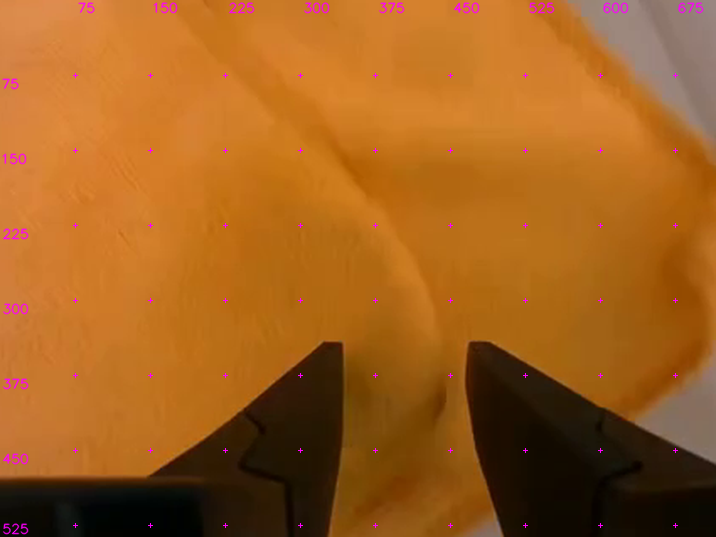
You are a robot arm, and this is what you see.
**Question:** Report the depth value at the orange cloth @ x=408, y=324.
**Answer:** Around 4.6 inches.

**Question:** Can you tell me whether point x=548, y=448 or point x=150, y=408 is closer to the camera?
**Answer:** That would be point x=548, y=448.

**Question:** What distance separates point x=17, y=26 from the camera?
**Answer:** Somewhere near 5.0 inches.

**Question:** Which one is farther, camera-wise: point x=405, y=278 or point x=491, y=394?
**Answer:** Point x=405, y=278 is the farther one.

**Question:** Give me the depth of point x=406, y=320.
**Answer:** The depth is 4.6 inches.

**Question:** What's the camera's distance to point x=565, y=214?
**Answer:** It's 4.6 inches away.

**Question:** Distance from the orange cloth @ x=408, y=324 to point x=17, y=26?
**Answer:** They're about 4.5 inches apart.

